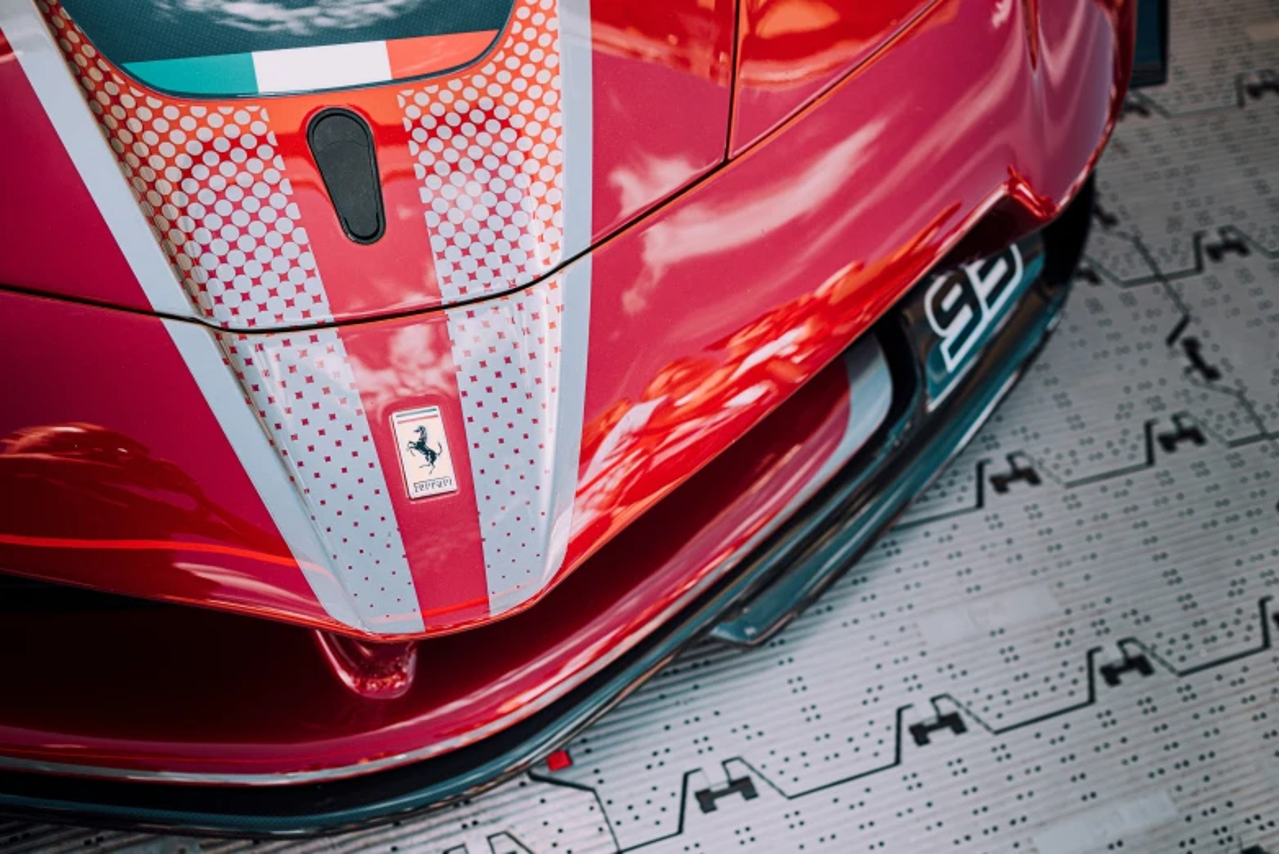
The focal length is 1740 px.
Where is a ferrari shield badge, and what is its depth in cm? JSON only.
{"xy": [424, 452], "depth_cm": 164.8}
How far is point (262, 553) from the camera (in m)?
1.643
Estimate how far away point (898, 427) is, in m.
2.081
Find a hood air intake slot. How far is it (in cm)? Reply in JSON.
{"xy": [349, 172], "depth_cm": 163.9}
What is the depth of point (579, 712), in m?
1.890
